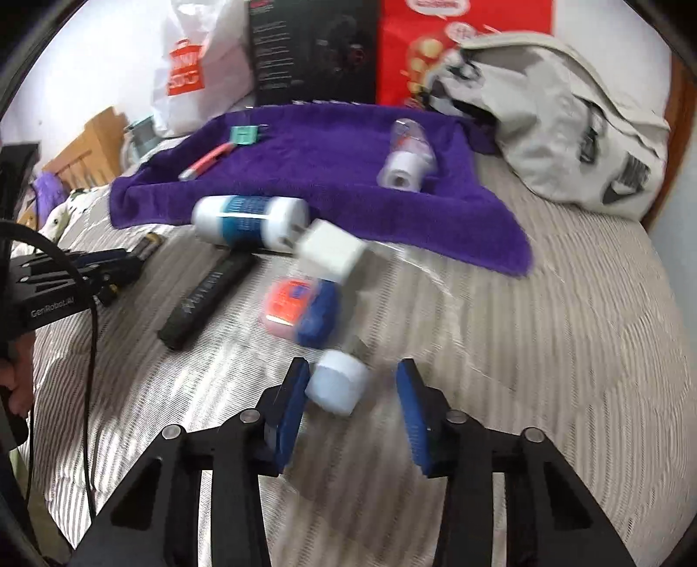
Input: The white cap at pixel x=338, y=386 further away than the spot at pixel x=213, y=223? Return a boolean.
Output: false
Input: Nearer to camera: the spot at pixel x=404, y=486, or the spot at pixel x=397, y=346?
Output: the spot at pixel x=404, y=486
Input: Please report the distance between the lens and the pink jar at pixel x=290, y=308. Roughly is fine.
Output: approx. 126 millimetres
